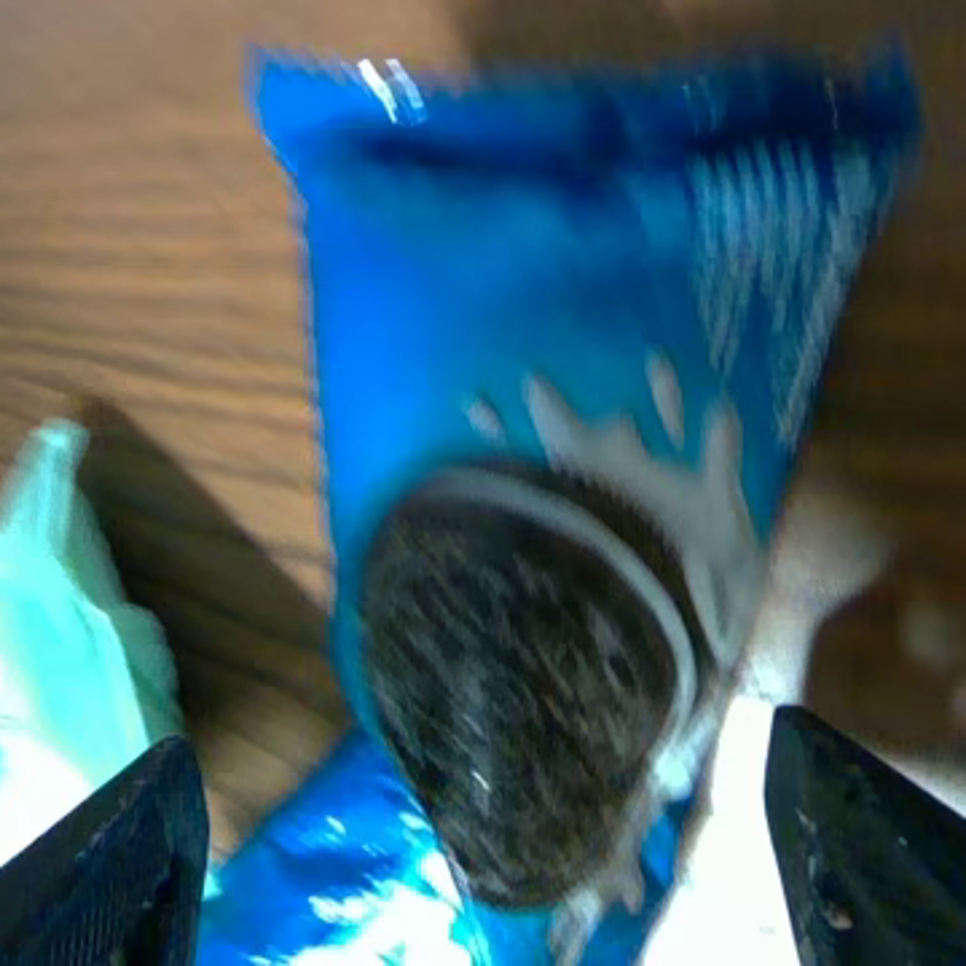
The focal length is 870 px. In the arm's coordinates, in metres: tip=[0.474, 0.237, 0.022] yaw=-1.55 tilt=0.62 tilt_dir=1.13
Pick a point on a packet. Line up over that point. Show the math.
Packet: pixel (586, 232)
Spot straight below the gripper: (459, 799)
Error right in the image ≈ 0.014 m
Error up in the image ≈ 0.058 m
Image right, in the arm's axes = (cos(yaw), sin(yaw)) = (cos(-1.55), sin(-1.55)) = (0.021, -1.000)
Image up, in the arm's axes = (-sin(yaw), cos(yaw)) = (1.000, 0.021)
Move = error right * image right + error up * image up = 0.014 * (0.021, -1.000) + 0.058 * (1.000, 0.021) = (0.058, -0.013) m
Goal = tip + move = (0.474, 0.237) + (0.058, -0.013) = (0.532, 0.224) m
Distance to move = sqrt(0.058^2 + (-0.013)^2) = 0.059 m
Lined up already (within 0.02 m)? 0.059 >= 0.02, so no
